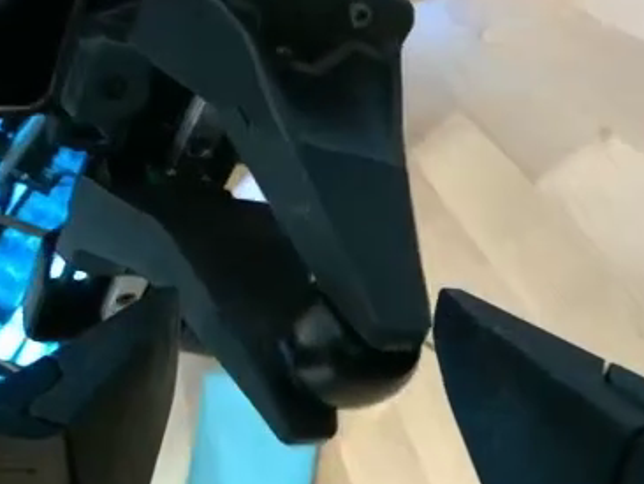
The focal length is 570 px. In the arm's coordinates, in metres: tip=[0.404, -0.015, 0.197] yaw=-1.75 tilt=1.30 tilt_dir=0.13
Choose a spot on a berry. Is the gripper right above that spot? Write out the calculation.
Berry: pixel (321, 352)
Spot straight below the gripper: (312, 313)
Error right in the picture: about 0.003 m
Error up in the picture: about -0.012 m
Picture right, in the arm's axes = (cos(yaw), sin(yaw)) = (cos(-1.75), sin(-1.75)) = (-0.178, -0.984)
Picture up, in the arm's axes = (-sin(yaw), cos(yaw)) = (0.984, -0.178)
Move = error right * picture right + error up * picture up = 0.003 * (-0.178, -0.984) + (-0.012) * (0.984, -0.178) = (-0.012, -0.001) m
New position = tip + move = (0.404, -0.015) + (-0.012, -0.001) = (0.392, -0.016) m
Length of the move = sqrt((-0.012)^2 + (-0.001)^2) = 0.012 m
Lined up (within 0.02 m)? 0.012 < 0.02, so yes
